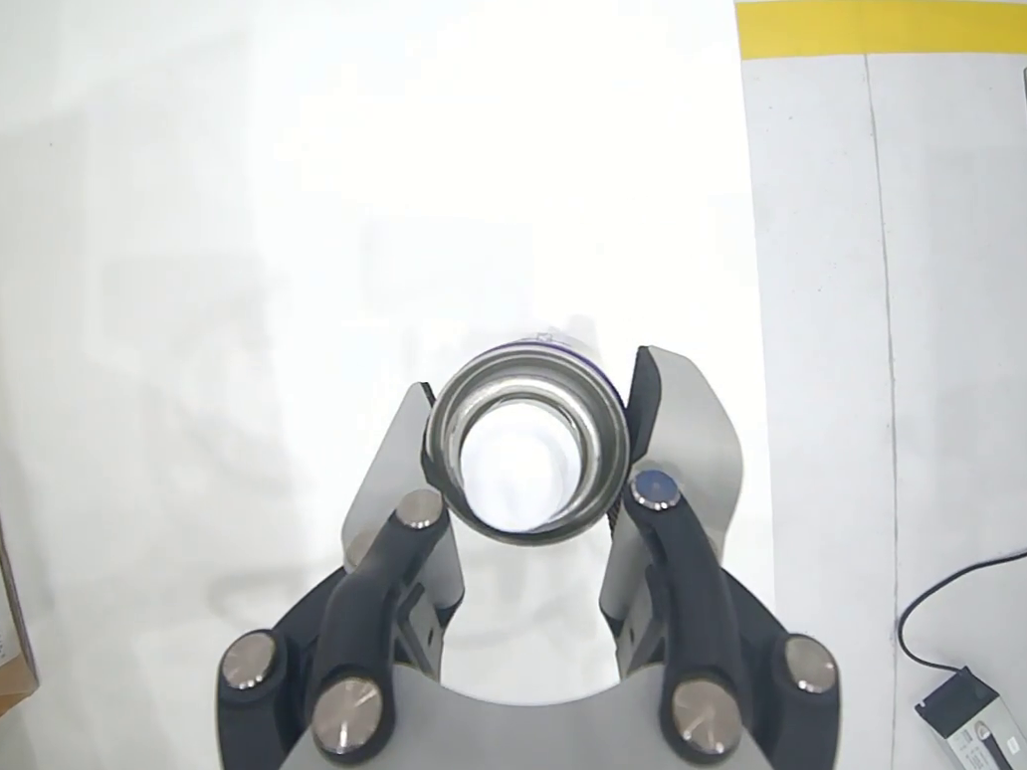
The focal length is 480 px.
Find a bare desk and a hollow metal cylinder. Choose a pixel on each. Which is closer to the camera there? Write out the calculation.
Bare desk: pixel (325, 89), depth ≈ 18.2 cm
Hollow metal cylinder: pixel (501, 382), depth ≈ 10.0 cm
Compare the depths: 10.0 < 18.2
Closer to the camera: hollow metal cylinder
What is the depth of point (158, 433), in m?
0.192
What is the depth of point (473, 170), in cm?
18.5
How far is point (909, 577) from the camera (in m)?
0.800
